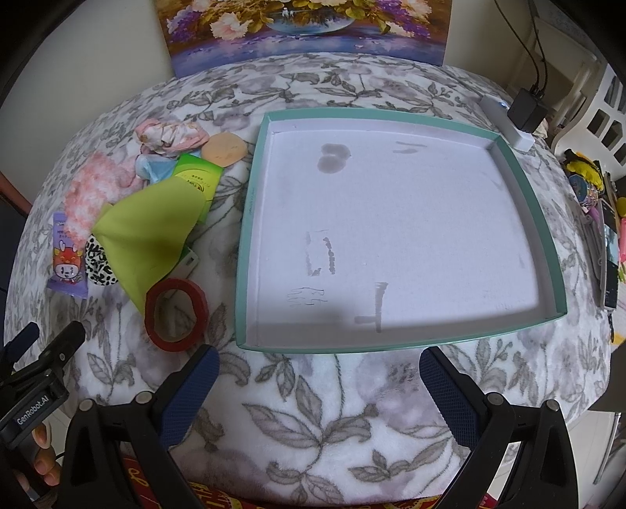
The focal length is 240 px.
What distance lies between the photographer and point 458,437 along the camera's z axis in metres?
0.062

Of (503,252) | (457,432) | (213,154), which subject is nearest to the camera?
(457,432)

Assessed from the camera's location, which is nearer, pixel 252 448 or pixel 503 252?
pixel 252 448

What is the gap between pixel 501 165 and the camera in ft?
0.697

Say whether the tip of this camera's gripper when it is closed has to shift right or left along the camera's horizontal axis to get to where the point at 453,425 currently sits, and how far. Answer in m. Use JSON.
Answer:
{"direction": "right", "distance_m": 0.051}

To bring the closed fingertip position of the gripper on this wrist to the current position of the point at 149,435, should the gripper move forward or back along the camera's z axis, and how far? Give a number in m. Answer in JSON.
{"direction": "back", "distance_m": 0.084}

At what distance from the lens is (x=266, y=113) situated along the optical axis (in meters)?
0.207

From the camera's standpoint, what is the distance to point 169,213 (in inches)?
6.56

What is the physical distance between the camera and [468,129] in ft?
0.682

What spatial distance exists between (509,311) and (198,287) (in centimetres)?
26.7

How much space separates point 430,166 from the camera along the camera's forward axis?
21.4 cm

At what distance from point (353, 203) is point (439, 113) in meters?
0.227

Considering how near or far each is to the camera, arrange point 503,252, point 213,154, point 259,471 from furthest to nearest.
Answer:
point 213,154 → point 503,252 → point 259,471

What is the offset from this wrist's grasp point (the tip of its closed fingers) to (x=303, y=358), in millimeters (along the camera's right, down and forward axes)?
(-11, 23, 36)

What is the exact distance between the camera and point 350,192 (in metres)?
0.205

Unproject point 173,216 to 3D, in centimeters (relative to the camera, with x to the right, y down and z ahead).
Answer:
(-11.8, -4.9, 16.8)

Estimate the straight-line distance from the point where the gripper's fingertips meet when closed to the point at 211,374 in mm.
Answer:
60

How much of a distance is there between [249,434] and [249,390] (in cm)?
3.6

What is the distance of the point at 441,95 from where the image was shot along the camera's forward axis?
0.890 feet

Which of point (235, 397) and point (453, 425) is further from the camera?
point (235, 397)

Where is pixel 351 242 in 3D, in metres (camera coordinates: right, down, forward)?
(0.027, -0.027, 0.190)

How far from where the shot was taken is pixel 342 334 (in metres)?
0.168

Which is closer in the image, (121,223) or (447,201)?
(121,223)

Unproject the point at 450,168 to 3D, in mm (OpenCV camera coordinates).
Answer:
(145, -117, 214)

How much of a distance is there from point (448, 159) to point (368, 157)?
97 mm

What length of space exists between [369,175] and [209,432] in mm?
264

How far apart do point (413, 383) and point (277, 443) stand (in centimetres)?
11.0
